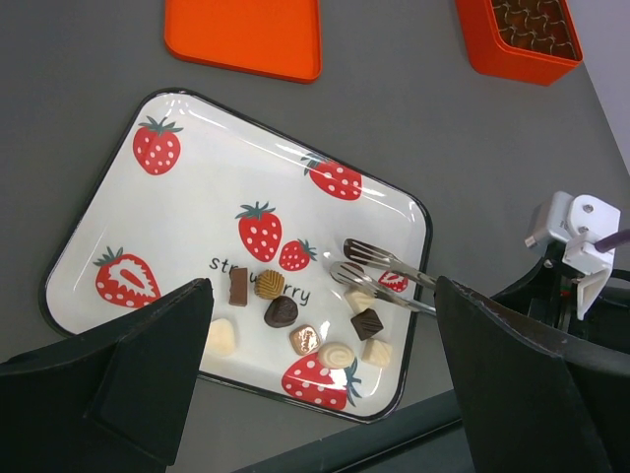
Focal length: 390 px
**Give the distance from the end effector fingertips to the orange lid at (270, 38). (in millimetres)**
About 421 millimetres

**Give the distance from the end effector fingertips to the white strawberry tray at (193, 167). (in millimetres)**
About 294 millimetres

